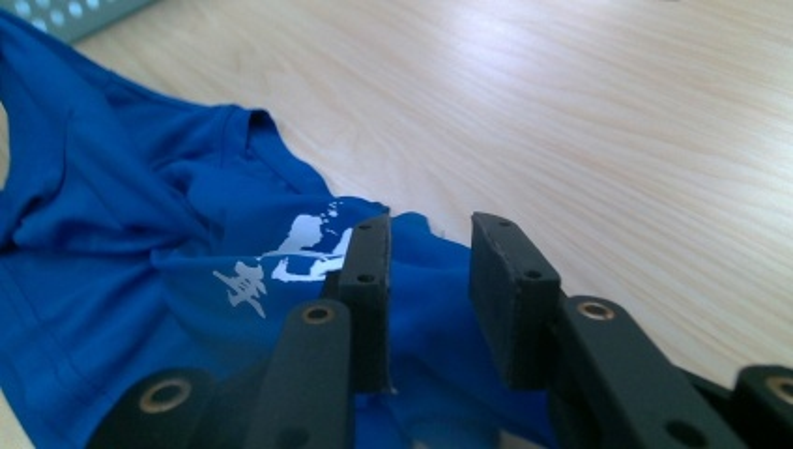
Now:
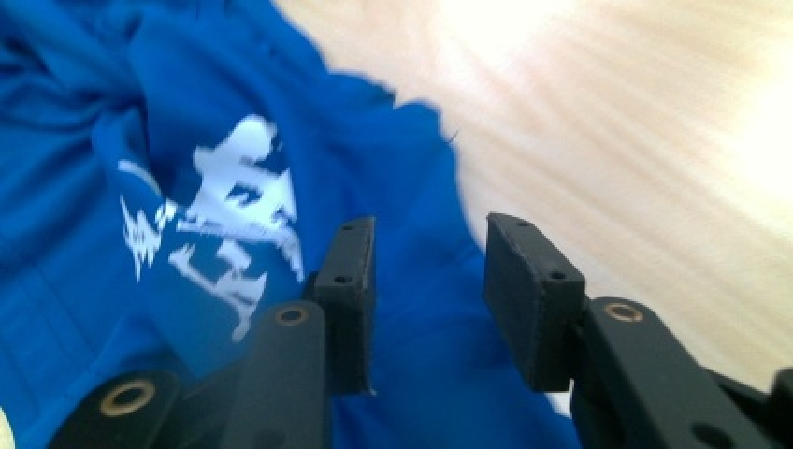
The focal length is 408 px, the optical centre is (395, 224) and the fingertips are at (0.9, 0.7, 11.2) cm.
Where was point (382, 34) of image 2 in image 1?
[371, 174]
